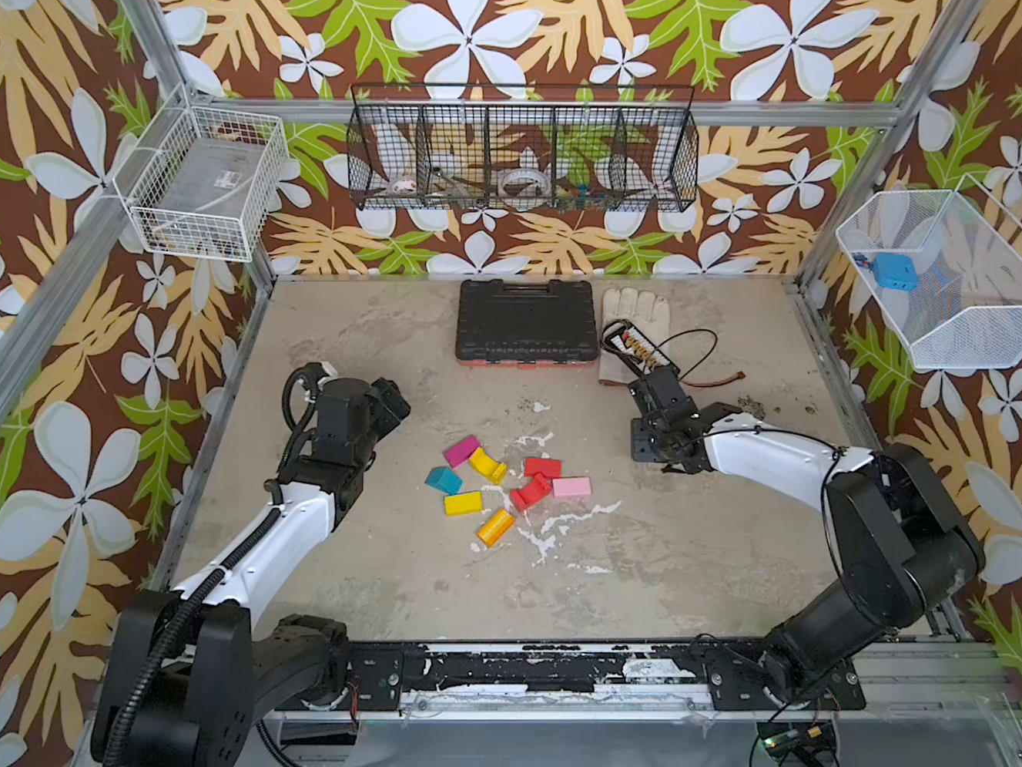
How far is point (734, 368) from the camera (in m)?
1.081
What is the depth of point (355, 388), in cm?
68.8
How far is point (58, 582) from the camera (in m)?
0.680
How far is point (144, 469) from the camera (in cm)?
85.9
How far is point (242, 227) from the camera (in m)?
0.781
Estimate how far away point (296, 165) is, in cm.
104.6
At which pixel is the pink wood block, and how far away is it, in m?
(562, 487), 0.921 m
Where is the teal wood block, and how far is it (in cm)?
(441, 478), 91.3 cm
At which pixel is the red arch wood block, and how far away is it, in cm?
(521, 499), 89.4 cm
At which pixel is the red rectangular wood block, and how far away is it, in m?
(533, 465), 0.954 m
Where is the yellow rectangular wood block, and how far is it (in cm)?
(471, 502), 90.9 cm
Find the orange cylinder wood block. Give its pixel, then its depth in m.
(494, 530), 0.877 m
